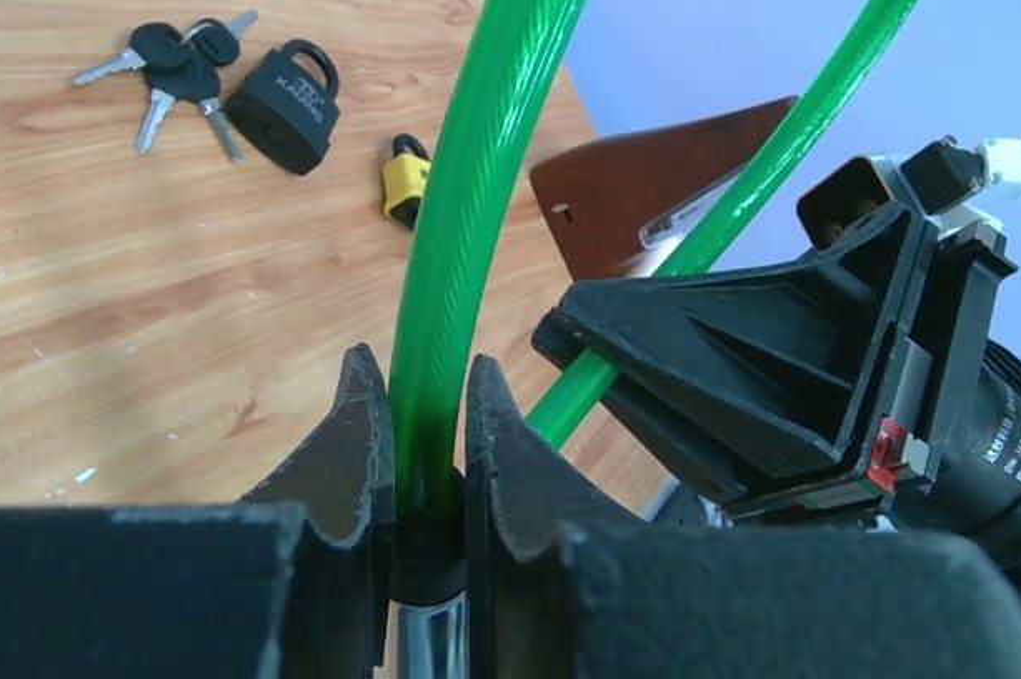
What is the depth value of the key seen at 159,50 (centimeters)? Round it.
around 35 centimeters
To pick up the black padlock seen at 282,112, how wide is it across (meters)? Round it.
around 0.05 meters
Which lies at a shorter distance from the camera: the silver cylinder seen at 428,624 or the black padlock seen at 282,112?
the silver cylinder
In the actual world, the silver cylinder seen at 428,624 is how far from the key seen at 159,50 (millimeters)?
around 319 millimeters
